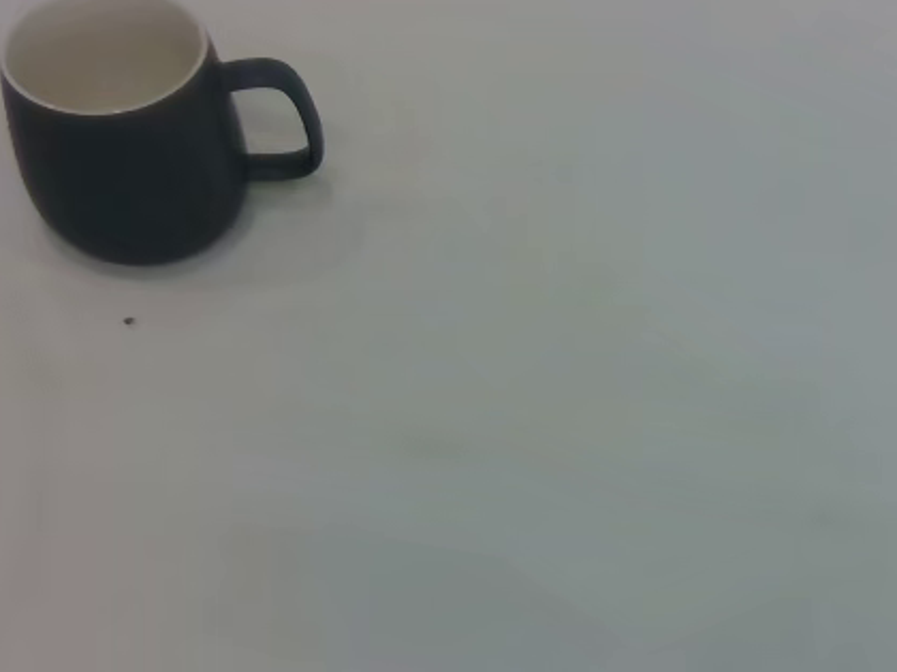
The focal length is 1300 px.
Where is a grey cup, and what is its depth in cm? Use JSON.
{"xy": [129, 126], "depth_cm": 49.9}
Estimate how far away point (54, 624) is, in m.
0.479
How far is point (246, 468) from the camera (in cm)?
52.0
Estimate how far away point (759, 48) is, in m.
0.672
